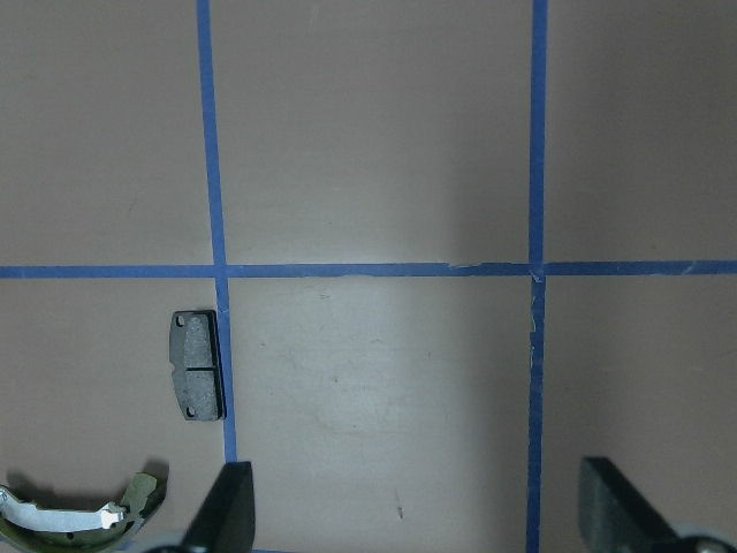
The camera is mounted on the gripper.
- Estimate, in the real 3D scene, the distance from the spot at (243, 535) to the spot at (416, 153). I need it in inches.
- Straight-line distance, the spot at (243, 535) to the spot at (416, 153): 12.0 inches.
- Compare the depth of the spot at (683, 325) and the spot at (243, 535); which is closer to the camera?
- Of the spot at (683, 325) and the spot at (243, 535), the one in front from the camera's view is the spot at (243, 535).
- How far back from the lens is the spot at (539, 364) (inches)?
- The spot at (539, 364) is at a depth of 15.7 inches.
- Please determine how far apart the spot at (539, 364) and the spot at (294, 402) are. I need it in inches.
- The vector from the spot at (539, 364) to the spot at (294, 402) has a length of 7.6 inches.
